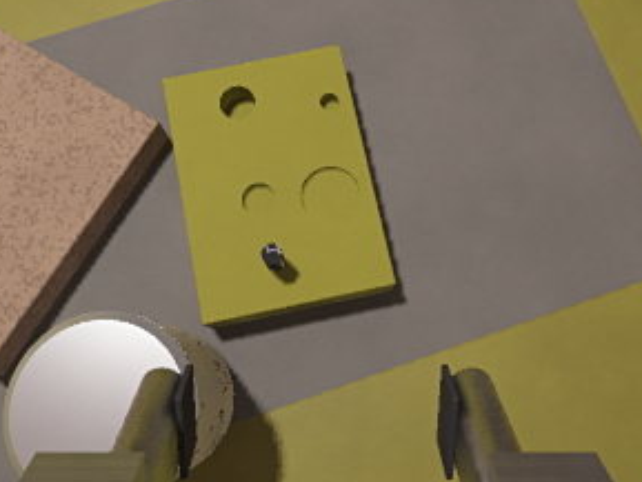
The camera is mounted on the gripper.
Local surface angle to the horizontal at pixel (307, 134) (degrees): 0
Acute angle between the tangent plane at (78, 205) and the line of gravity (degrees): 90
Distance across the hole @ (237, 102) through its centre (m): 0.02
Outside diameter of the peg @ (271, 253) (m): 0.01
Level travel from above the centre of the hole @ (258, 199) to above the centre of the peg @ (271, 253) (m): 0.03
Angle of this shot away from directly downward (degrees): 11
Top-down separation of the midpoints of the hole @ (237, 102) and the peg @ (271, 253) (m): 0.09
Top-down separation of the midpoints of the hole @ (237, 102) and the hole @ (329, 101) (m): 0.05
